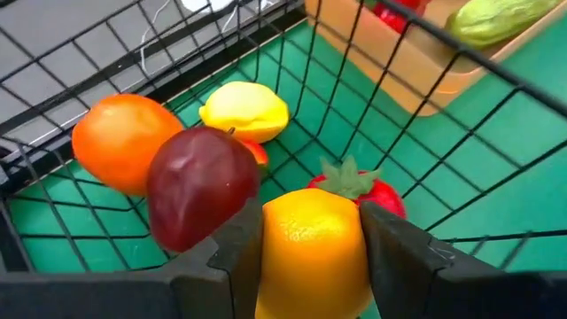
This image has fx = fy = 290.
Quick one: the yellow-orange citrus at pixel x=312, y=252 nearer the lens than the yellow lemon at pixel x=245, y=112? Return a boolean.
True
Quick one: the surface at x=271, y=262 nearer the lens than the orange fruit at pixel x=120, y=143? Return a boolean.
True
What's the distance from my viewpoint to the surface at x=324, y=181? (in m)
0.176
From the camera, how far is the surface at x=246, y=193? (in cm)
16.7
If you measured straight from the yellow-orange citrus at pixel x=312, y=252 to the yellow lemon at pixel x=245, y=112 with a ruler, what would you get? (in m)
0.146
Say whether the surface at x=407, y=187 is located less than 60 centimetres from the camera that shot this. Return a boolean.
True
